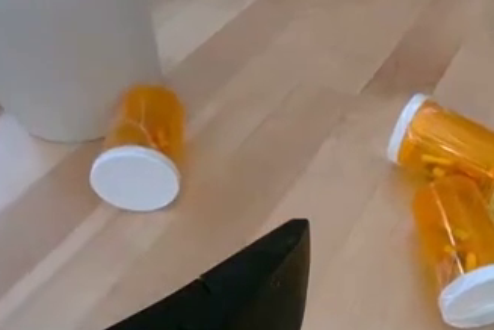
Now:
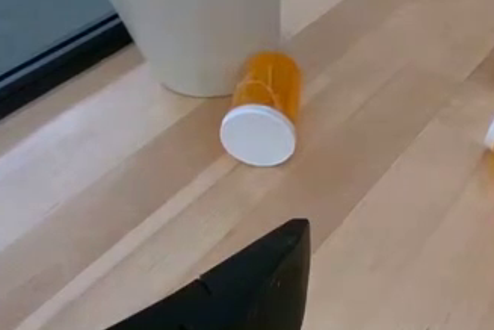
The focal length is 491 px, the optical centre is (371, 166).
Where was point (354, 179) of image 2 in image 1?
[249, 211]
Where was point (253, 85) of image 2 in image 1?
[124, 125]
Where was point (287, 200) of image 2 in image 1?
[180, 243]
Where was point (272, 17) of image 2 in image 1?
[145, 48]
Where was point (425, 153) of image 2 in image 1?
[323, 174]
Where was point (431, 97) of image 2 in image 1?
[327, 114]
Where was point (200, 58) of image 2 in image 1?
[65, 100]
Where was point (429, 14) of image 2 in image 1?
[321, 28]
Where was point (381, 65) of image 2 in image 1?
[273, 86]
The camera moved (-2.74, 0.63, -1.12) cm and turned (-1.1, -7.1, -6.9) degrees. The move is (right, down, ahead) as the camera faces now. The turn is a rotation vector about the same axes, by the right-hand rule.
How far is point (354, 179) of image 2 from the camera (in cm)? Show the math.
In image 1: (249, 211)
Lens distortion: small
With the camera's turn undone = (249, 211) rotated by (1.1, 7.1, 6.9) degrees = (308, 190)
Shift in x = 308 - 354 = -46 px
Pixels from centre = 308 - 371 = -63 px
Depth = (focal length * move right - pixels from centre * move ahead) / shift = (491 * (-2.74) - (-63) * (-1.12)) / (-46) = (-1345.34 - 70.56) / (-46) = -1415.9 / (-46) = 30.8 cm
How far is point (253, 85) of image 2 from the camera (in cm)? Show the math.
In image 1: (124, 125)
Lens distortion: small
With the camera's turn undone = (124, 125) rotated by (1.1, 7.1, 6.9) degrees = (202, 93)
Shift in x = 202 - 253 = -51 px
Pixels from centre = 202 - 371 = -169 px
Depth = (focal length * move right - pixels from centre * move ahead) / shift = (491 * (-2.74) - (-169) * (-1.12)) / (-51) = (-1345.34 - 189.28) / (-51) = -1534.62 / (-51) = 30.1 cm
